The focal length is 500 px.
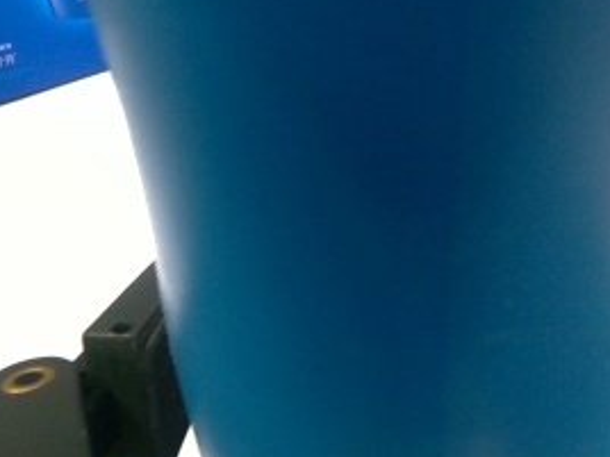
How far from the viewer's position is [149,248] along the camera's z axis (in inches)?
8.54

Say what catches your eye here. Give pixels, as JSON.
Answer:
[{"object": "blue bottle", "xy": [413, 233]}]

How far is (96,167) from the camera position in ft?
0.95

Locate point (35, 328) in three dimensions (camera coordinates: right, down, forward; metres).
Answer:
(-0.097, 0.036, 0.183)

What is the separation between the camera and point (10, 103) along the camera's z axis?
41.2cm

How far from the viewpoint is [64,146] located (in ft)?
1.06

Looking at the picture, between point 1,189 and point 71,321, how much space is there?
5.45 inches

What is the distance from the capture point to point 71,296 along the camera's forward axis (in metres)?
0.20

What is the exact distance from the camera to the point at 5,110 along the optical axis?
0.40 metres

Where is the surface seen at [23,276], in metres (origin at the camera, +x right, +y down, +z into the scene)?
(-0.116, 0.020, 0.211)

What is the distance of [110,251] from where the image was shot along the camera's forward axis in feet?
0.71

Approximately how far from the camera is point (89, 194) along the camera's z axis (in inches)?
10.38
